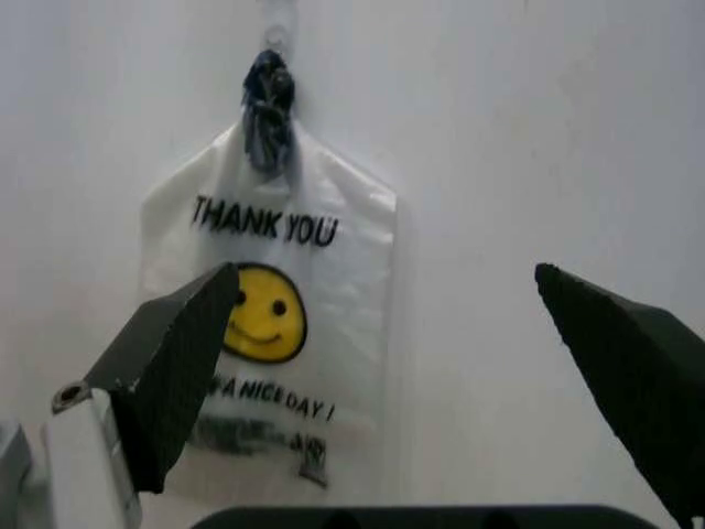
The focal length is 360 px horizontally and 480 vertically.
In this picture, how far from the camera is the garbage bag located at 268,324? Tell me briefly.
I'd say 40.8 centimeters.
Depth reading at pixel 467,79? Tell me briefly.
Depth: 37.7 centimeters.
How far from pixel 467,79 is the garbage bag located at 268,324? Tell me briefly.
Estimated: 29.6 centimeters.
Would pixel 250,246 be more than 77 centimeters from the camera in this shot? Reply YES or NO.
NO
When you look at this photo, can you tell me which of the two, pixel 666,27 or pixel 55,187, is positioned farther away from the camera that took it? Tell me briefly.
Pixel 55,187 is farther.
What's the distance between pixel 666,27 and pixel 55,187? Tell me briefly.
Just about 70.5 centimeters.
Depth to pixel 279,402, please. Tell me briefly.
41.2 centimeters.
